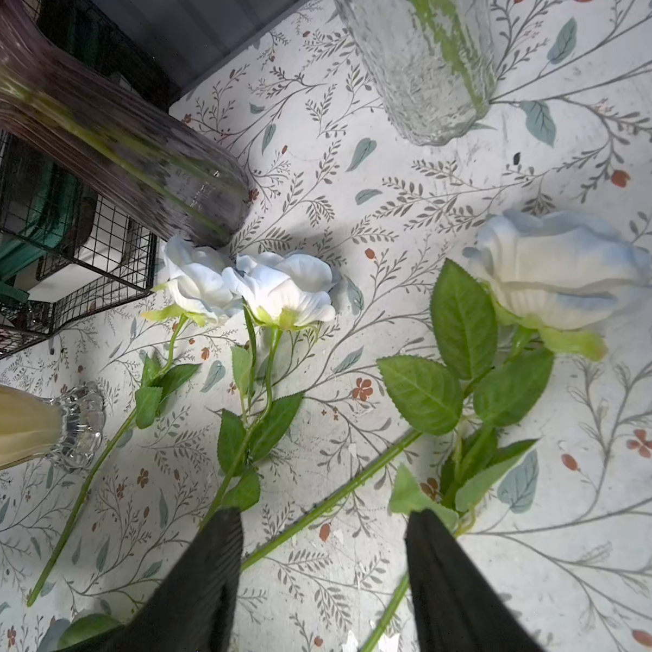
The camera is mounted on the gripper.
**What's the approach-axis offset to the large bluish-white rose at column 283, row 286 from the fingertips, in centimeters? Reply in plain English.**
The along-axis distance from the fingertips to the large bluish-white rose at column 283, row 286 works out to 17.3 cm.

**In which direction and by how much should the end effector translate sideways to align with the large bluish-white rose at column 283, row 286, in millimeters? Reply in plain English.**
To be in line with the large bluish-white rose at column 283, row 286, the fingertips should slide 32 mm to the left.

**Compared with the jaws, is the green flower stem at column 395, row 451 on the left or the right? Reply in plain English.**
Horizontally, the green flower stem at column 395, row 451 is offset from the gripper to the right.

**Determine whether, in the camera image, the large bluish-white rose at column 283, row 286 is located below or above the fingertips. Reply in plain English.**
The large bluish-white rose at column 283, row 286 appears above the fingertips in the camera image.

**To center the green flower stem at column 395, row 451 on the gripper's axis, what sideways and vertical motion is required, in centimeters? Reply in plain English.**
In the gripper's frame, pointing the fingers straight at the green flower stem at column 395, row 451 calls for a shift of 4.3 cm to the right and 9.0 cm down.

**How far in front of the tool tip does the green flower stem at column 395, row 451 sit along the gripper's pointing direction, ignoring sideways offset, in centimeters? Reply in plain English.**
The remaining forward travel before the fingers are even with the green flower stem at column 395, row 451 is 11.4 cm.

